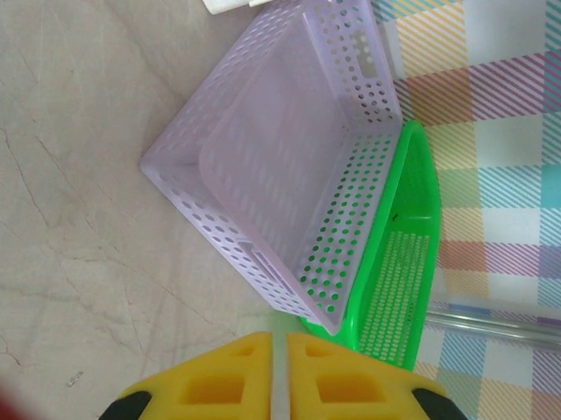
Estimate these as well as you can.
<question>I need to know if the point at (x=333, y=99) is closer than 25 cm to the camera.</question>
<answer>no</answer>
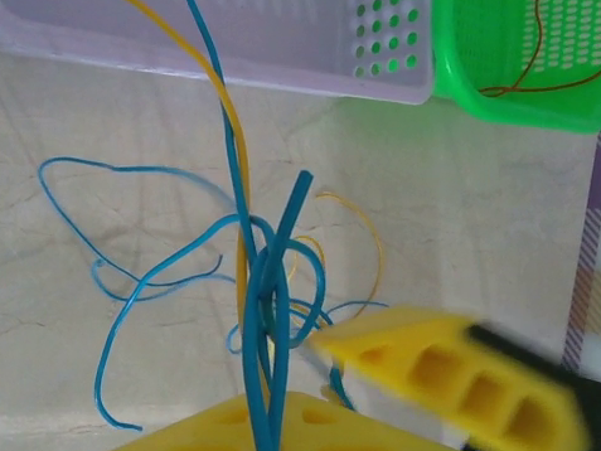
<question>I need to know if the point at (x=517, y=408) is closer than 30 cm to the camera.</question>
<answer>yes</answer>
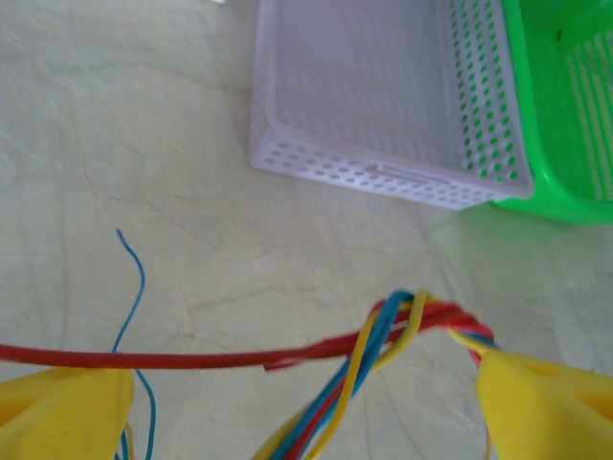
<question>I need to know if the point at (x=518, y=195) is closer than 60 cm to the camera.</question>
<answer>yes</answer>
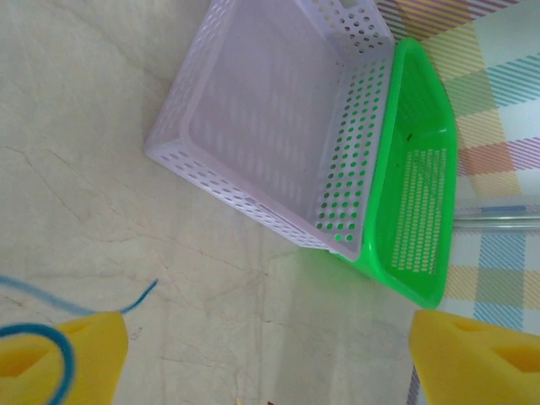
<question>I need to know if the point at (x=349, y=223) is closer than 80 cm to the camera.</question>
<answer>yes</answer>
